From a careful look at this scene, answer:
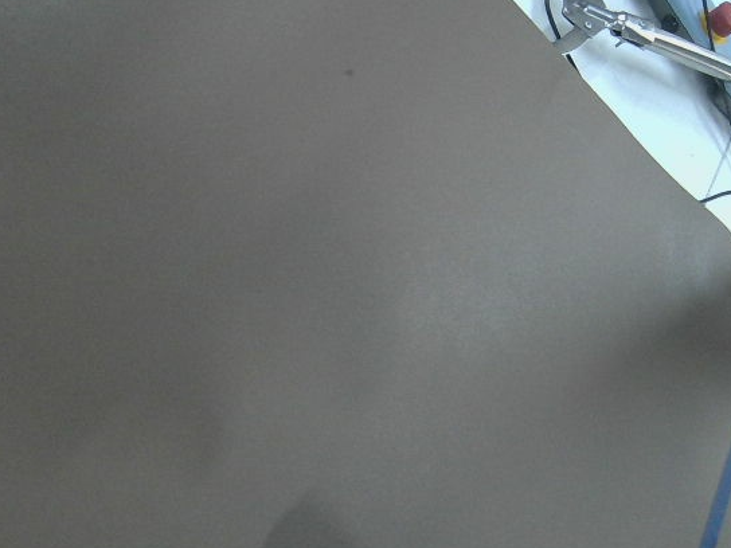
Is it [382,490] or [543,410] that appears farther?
[543,410]

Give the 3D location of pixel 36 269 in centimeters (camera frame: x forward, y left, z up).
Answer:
(19.8, 10.3, 0.1)

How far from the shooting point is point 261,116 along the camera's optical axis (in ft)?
0.814

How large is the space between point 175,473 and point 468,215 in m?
0.165

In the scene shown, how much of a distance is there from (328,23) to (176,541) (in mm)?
213

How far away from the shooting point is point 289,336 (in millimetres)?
232

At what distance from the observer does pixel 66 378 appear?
0.195 m

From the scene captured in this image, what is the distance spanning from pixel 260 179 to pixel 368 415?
10.0 centimetres

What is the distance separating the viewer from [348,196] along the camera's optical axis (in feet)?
0.848

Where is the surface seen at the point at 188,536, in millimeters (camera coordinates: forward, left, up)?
(200, 57, -84)

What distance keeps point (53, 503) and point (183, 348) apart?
5.9cm

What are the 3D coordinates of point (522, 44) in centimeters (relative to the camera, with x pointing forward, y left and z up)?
(33.1, -8.3, 12.1)

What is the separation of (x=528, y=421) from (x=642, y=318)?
3.88 inches

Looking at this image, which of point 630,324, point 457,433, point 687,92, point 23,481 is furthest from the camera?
point 687,92

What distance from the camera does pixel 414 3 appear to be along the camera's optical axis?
0.989 ft

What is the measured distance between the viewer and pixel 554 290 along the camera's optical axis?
30.0 centimetres

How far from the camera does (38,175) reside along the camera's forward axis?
205 millimetres

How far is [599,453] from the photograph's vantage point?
0.289 metres

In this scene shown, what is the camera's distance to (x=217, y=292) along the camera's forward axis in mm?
223

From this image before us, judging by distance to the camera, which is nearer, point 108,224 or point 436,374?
point 108,224

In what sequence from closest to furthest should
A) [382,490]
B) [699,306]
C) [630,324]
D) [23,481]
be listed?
[23,481] → [382,490] → [630,324] → [699,306]

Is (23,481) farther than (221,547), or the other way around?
(221,547)

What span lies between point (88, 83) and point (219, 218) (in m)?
0.064
